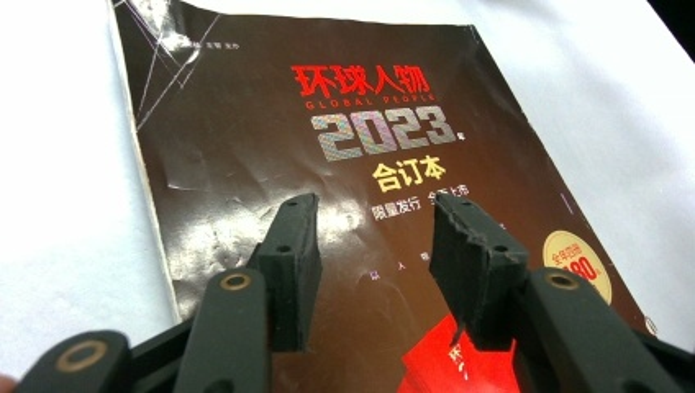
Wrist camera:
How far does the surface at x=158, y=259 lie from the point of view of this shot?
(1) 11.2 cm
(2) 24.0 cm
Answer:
1
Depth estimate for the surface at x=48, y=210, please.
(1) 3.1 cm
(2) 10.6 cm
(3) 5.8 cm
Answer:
2
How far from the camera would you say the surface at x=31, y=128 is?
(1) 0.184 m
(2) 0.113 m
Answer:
2
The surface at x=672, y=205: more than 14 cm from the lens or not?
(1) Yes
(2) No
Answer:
1
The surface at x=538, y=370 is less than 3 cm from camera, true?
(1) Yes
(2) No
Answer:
2
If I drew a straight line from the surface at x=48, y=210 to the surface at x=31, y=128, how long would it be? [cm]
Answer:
2.9 cm
